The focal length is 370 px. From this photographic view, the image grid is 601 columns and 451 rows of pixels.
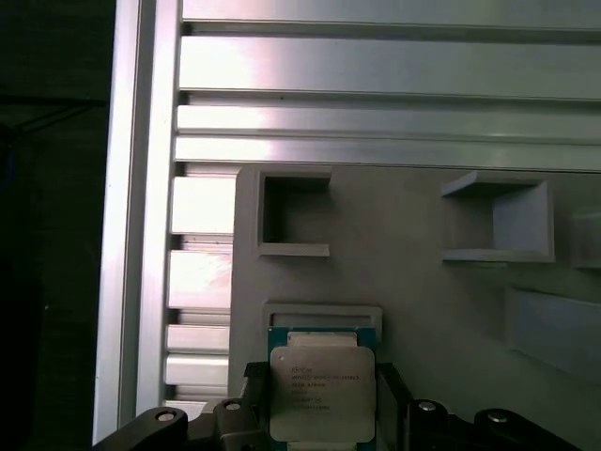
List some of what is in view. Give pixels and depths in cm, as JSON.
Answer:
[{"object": "cpu", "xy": [321, 389], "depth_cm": 14.8}]

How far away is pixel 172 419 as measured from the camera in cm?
10.3

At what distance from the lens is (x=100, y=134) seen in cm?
105.4

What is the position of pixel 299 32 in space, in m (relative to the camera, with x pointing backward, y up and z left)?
(-0.208, 0.111, 0.000)

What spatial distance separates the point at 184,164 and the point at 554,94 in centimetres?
20.7

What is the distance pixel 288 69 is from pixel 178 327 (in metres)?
0.152

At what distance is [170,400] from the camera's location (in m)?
0.197

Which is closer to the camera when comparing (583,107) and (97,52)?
(583,107)

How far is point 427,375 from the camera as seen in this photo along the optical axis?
0.620 ft

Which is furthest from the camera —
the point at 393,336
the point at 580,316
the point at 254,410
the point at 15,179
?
the point at 15,179

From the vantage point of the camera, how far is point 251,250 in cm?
19.4

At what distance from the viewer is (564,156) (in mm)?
201

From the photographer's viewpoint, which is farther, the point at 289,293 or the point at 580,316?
the point at 289,293

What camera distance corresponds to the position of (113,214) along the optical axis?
20.1 cm

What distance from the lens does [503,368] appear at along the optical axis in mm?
189

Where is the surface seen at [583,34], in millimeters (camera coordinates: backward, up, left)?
(-205, 108, -158)

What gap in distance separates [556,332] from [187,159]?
7.66 inches

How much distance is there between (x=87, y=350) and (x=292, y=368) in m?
1.079
